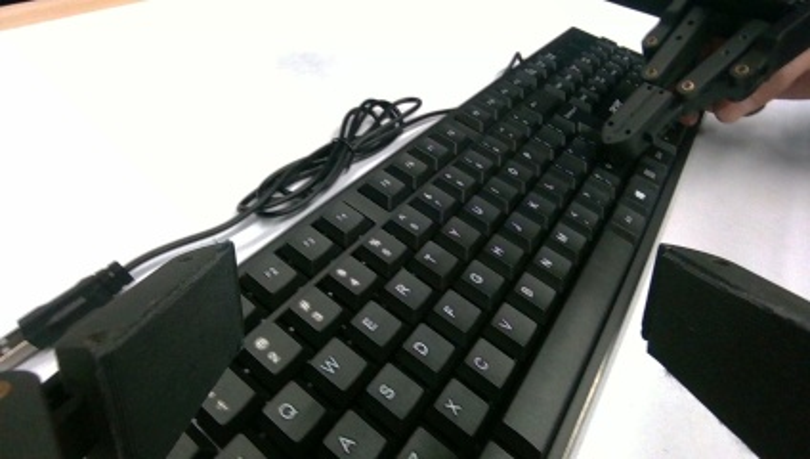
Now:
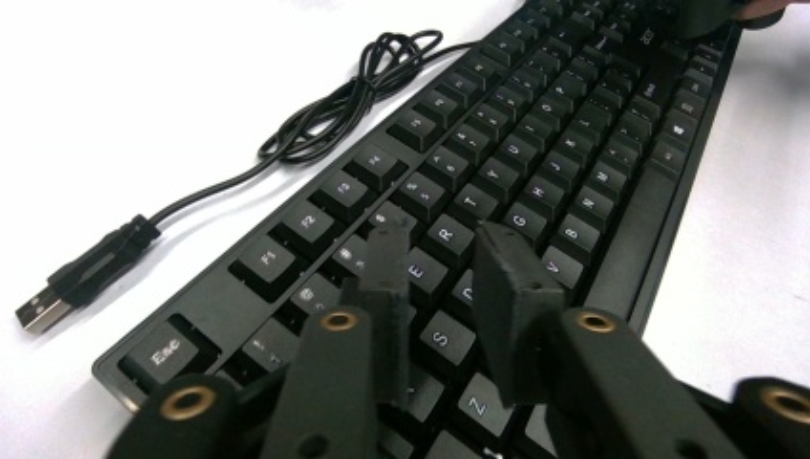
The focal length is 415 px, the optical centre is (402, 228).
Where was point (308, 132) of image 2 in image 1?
[286, 189]
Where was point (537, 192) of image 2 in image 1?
[497, 251]
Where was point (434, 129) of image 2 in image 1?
[402, 189]
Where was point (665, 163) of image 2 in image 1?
[626, 226]
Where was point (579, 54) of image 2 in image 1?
[549, 122]
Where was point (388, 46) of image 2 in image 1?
[371, 111]
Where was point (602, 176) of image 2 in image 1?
[563, 238]
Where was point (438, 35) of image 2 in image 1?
[417, 102]
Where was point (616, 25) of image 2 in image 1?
[585, 97]
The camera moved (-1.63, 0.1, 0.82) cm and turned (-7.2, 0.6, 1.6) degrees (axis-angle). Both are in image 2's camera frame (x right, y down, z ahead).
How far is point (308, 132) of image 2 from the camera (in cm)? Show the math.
In image 1: (286, 189)
Lens distortion: small
Without the rotation = (286, 189) rotated by (7.2, -0.6, -1.6) degrees = (277, 139)
Shift in x = 277 - 308 = -31 px
Pixels from centre = 277 - 402 = -125 px
Depth = (focal length * move right - pixels from centre * move ahead) / shift = (415 * (-1.63) - (-125) * 0.82) / (-31) = (-676.45 - (-102.5)) / (-31) = -573.95 / (-31) = 18.5 cm
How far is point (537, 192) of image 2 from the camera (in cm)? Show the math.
In image 1: (497, 251)
Lens distortion: small
Without the rotation = (497, 251) rotated by (7.2, -0.6, -1.6) degrees = (492, 196)
Shift in x = 492 - 537 = -45 px
Pixels from centre = 492 - 402 = 90 px
Depth = (focal length * move right - pixels from centre * move ahead) / shift = (415 * (-1.63) - 90 * 0.82) / (-45) = (-676.45 - 73.8) / (-45) = -750.25 / (-45) = 16.7 cm
